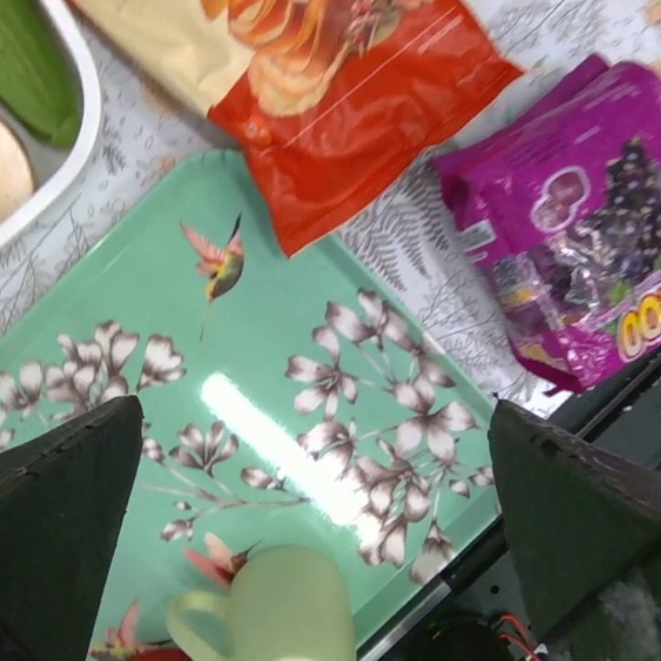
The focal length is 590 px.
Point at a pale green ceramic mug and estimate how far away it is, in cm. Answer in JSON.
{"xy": [285, 613], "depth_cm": 33.3}
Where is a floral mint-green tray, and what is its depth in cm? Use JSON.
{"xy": [314, 446], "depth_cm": 39.6}
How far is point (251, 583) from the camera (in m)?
0.37
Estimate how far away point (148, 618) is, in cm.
40.0
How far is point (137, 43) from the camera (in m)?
0.35
